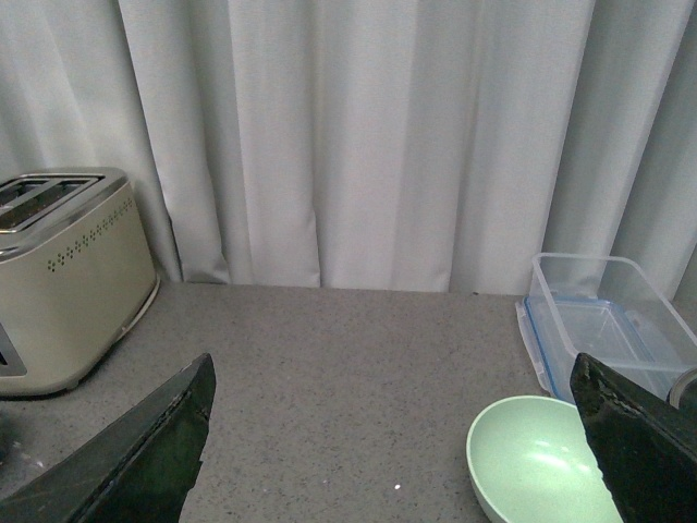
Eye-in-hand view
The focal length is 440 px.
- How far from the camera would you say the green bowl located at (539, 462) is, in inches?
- It's about 15.4 in away.
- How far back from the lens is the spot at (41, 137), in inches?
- That's 22.5 in.
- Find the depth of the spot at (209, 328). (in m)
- Around 0.577 m.
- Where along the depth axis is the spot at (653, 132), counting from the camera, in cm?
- 54.0 cm, roughly.
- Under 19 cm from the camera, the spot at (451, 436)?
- Nope
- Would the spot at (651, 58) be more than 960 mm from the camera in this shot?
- Nope
